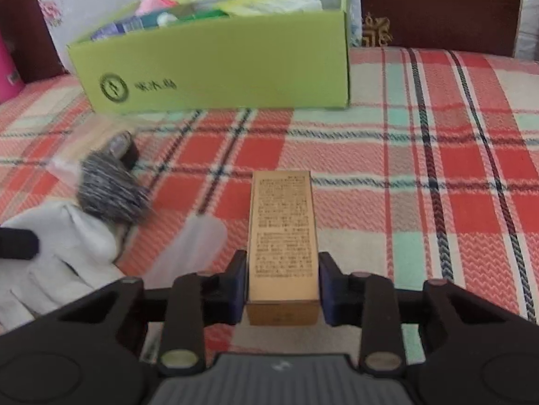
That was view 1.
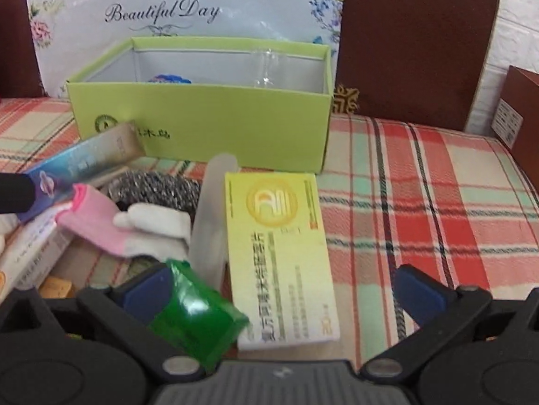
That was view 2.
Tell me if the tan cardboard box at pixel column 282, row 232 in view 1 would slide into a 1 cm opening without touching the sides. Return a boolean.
False
